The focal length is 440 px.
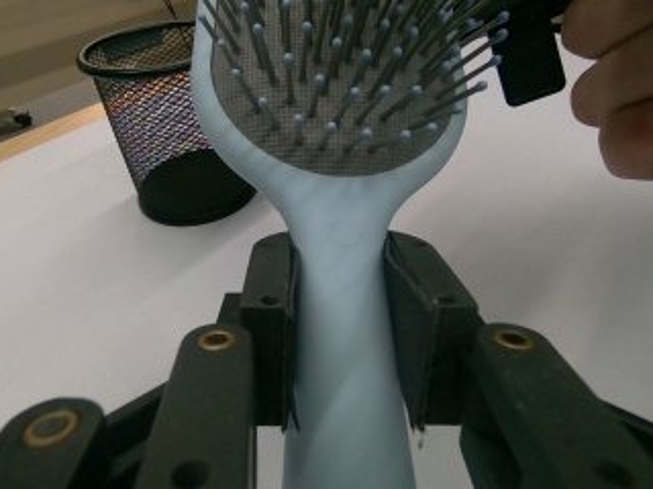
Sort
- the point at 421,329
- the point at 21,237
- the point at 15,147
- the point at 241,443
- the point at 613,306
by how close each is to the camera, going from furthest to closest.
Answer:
the point at 15,147 → the point at 21,237 → the point at 613,306 → the point at 421,329 → the point at 241,443

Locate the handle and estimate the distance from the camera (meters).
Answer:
[341, 337], 0.089 meters

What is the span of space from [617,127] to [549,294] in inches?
3.25

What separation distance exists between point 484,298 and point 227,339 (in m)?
0.174

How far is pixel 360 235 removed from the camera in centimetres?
9.5

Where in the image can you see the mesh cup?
(160, 123)

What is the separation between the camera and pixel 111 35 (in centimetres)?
25.1

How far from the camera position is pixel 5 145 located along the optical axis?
1.352ft

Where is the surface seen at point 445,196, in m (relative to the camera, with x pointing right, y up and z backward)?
(0.074, 0.030, -0.282)

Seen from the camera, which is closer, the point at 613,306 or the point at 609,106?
the point at 609,106

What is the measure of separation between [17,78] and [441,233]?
137.7cm

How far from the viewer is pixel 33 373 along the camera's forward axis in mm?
196

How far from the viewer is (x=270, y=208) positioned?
0.923ft

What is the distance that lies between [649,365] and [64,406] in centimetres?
21.3

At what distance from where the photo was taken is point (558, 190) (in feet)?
0.919

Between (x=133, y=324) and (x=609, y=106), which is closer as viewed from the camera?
(x=609, y=106)

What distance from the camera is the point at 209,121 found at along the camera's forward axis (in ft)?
0.320

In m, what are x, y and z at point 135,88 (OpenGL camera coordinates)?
(-0.096, 0.079, -0.216)

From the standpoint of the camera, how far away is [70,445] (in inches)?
2.05
